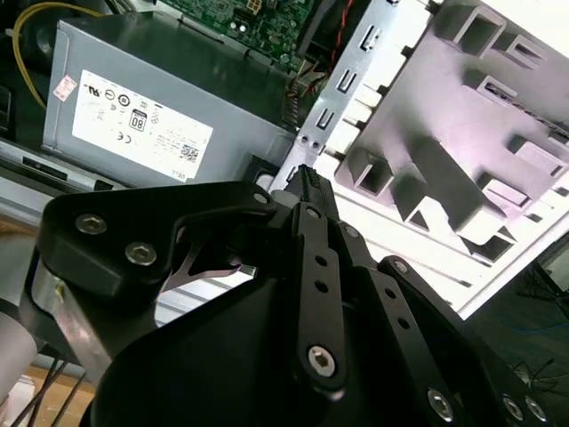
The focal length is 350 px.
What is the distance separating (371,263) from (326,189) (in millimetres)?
48

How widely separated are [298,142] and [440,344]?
0.13m

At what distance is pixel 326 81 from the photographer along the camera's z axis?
182 mm

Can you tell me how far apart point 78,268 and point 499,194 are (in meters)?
0.41

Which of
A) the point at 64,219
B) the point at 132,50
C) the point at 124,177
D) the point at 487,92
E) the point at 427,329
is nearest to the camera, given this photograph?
the point at 64,219

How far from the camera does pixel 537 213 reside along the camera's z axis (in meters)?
0.41

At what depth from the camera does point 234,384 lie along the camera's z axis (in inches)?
2.42

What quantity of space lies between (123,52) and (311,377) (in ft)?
0.64

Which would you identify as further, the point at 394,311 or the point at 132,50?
the point at 132,50

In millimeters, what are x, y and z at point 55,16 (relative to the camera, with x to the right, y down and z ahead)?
(-205, -175, 314)

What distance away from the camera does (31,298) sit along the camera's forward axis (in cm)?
8.4

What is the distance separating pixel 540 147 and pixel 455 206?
0.17m

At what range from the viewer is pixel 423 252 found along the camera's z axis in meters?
0.45

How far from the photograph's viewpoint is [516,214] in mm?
405

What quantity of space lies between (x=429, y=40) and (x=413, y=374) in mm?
323

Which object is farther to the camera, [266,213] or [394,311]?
[266,213]

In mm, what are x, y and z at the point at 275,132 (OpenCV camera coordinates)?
(-5, -46, 208)

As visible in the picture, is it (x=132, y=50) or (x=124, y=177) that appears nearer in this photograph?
(x=132, y=50)

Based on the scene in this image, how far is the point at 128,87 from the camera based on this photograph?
198 millimetres

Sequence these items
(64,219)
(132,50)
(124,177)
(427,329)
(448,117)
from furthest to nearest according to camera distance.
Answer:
(448,117), (124,177), (132,50), (427,329), (64,219)

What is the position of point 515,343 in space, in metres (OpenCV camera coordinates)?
(1.166, 0.670, 1.751)

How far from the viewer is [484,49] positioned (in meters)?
0.28

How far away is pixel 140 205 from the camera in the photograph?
8.9 centimetres
